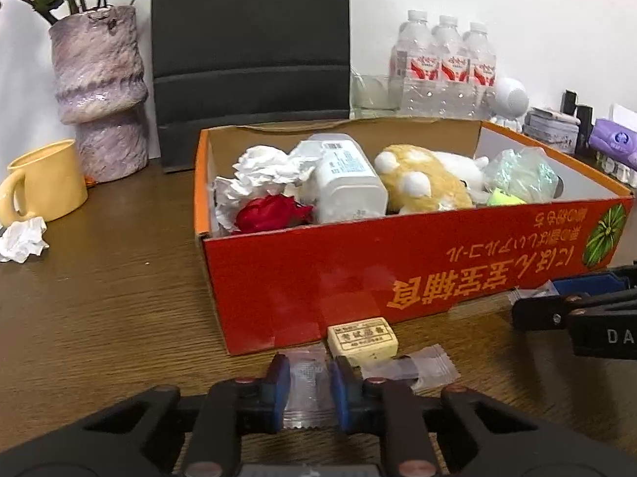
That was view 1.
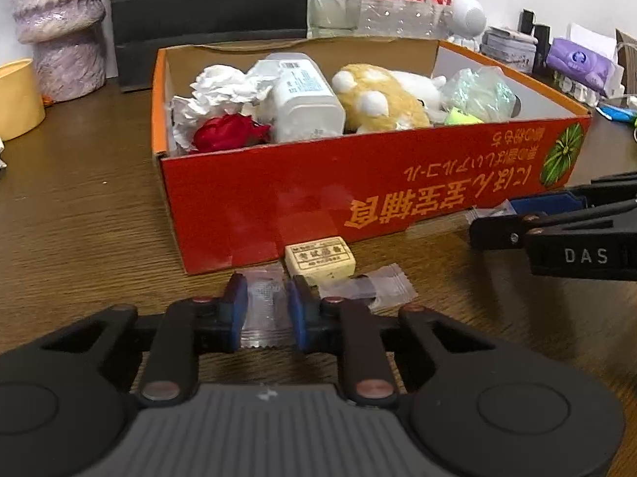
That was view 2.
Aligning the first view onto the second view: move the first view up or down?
up

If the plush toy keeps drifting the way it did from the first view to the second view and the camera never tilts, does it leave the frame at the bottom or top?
top

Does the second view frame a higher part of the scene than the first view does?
no

